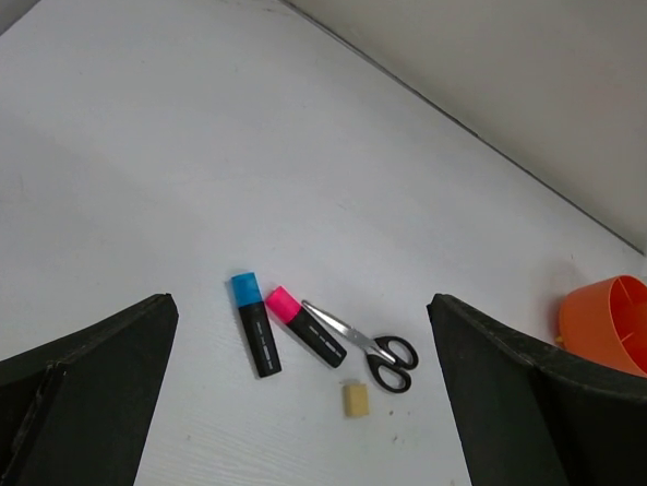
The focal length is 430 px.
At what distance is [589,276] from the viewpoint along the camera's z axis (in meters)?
0.742

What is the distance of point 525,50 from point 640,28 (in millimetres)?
134

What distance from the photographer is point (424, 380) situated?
0.504m

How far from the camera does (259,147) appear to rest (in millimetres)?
516

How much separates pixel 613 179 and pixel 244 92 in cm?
66.0

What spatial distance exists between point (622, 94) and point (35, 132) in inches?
29.88

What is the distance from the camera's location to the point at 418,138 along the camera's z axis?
66.1cm

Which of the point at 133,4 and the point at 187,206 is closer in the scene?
the point at 187,206

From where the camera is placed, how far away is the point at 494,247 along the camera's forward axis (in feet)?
2.140

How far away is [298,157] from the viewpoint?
538 millimetres

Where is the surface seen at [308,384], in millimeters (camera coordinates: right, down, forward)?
(-16, 146, 435)

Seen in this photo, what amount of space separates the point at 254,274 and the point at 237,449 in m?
0.170

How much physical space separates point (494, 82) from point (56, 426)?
28.86 inches

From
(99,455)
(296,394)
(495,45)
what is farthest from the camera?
(495,45)

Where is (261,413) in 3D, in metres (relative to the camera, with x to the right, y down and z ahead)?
(-0.060, 0.164, 0.404)

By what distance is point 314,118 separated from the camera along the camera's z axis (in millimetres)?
576

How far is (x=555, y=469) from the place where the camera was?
0.072 meters

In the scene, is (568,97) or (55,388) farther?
(568,97)

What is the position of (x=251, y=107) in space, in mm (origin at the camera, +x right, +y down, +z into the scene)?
(-89, -167, 533)

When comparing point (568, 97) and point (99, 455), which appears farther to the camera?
point (568, 97)

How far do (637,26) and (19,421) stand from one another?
0.734 metres

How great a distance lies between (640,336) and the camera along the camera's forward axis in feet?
1.885

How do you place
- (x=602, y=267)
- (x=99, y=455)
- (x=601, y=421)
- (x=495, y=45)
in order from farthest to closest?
(x=602, y=267) > (x=495, y=45) > (x=99, y=455) > (x=601, y=421)
